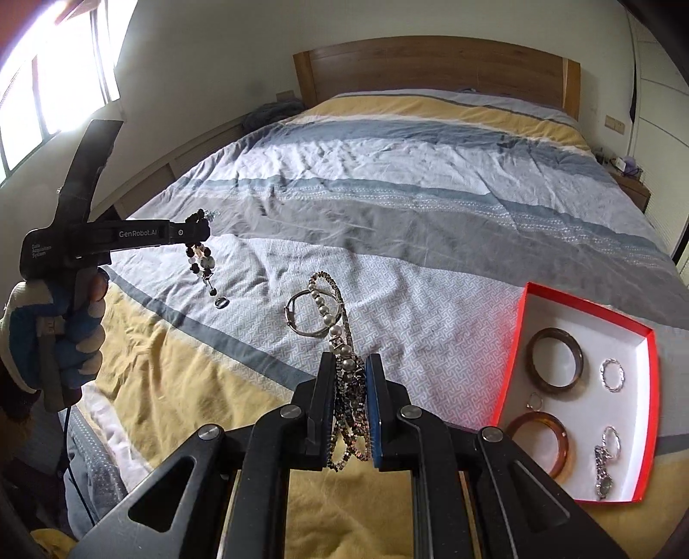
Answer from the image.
Taking the point at column 153, row 453 as the reference, the point at column 457, row 130 is farther away by 0.608 m.
Taking the point at column 328, row 362 as the reference, the point at column 160, row 203 is farther away by 0.590 m.
Taking the point at column 238, row 363 as the reference, the point at column 481, row 216 is farther away by 0.125 m.
From the lens, the point at column 555, row 431 is about 0.166 m away.
The distance separating the point at column 457, row 130 and the point at column 238, row 363 is roughly 1.021 m.
